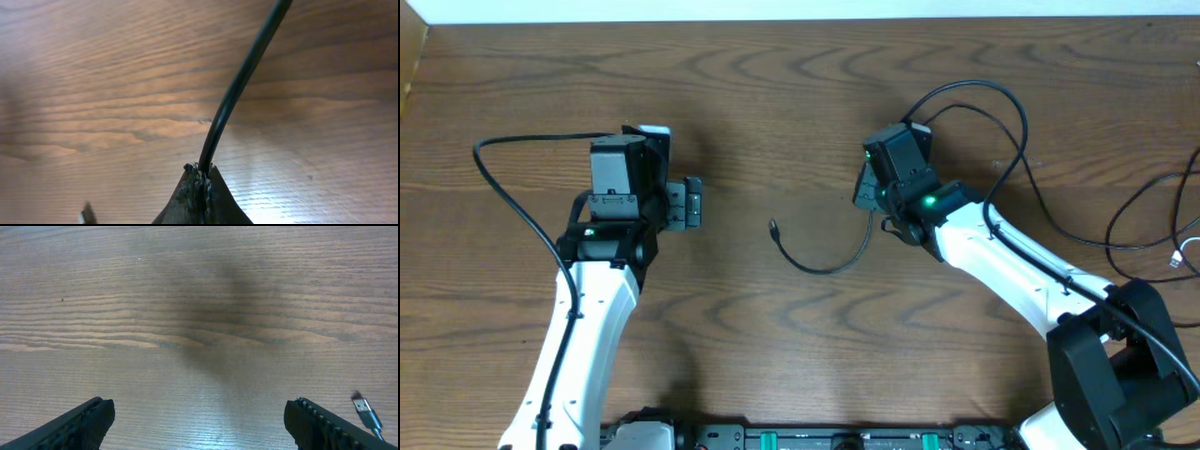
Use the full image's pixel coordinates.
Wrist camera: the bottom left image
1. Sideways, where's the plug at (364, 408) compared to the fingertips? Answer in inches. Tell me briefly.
Laterally, the plug at (364, 408) lies away from the gripper tips by 7.0 inches right.
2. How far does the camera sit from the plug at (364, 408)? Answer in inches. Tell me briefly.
The distance between the lens and the plug at (364, 408) is 8.5 inches.
